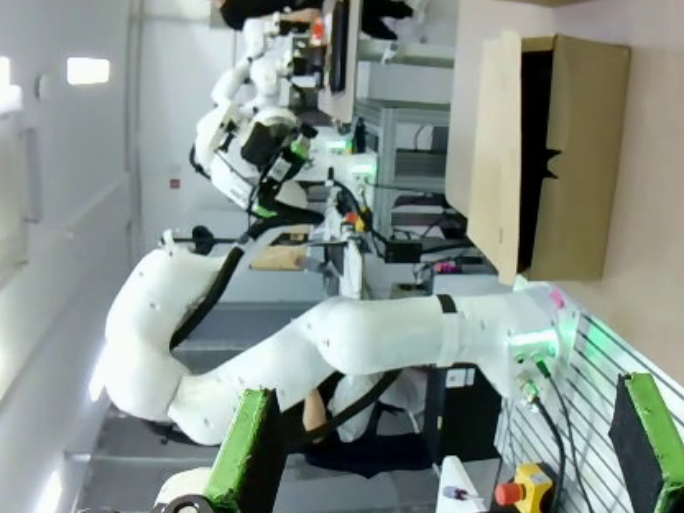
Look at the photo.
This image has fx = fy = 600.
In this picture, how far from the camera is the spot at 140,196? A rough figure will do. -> 570cm
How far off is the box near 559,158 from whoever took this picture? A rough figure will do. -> 52cm
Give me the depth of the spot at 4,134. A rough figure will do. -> 270cm
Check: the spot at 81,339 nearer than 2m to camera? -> No
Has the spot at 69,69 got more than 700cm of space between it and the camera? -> No
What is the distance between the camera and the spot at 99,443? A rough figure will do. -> 399cm
